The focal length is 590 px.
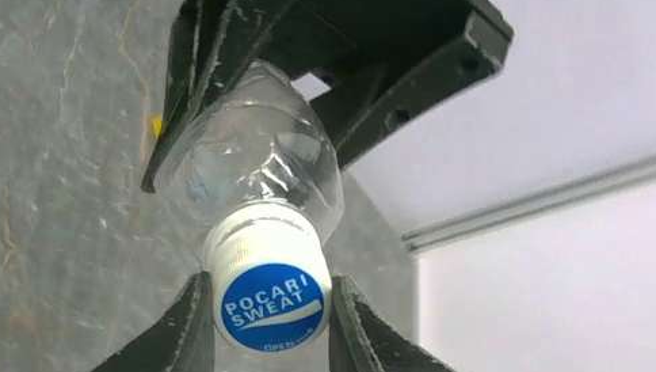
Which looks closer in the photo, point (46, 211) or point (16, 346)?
point (16, 346)

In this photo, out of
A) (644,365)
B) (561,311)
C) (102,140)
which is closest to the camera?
(102,140)

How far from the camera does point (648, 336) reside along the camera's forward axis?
2.403 ft

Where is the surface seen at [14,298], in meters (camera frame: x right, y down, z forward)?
(-0.196, 0.070, 0.347)

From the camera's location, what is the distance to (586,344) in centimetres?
76.5

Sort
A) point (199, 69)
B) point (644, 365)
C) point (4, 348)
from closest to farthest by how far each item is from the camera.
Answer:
point (199, 69)
point (4, 348)
point (644, 365)

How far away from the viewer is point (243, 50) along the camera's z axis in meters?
0.198

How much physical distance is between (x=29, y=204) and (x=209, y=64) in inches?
9.81

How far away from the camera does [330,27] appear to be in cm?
22.4

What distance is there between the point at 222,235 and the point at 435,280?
852mm

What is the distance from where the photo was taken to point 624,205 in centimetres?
86.8

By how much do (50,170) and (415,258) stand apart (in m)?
0.679

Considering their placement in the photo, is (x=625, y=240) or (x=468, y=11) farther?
(x=625, y=240)

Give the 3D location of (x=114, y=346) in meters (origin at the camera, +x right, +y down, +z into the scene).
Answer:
(-0.151, 0.114, 0.399)

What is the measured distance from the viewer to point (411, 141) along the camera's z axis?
944mm

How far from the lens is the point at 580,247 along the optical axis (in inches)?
33.96

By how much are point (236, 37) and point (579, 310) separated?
2.418 ft

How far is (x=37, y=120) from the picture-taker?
41.0 cm

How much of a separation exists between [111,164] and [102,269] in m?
0.091

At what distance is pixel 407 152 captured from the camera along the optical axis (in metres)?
0.959

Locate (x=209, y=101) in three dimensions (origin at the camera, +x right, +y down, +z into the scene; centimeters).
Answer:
(-4.1, -2.9, 20.0)

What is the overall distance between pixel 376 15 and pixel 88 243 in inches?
11.54

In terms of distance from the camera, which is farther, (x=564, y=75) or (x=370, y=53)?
(x=564, y=75)
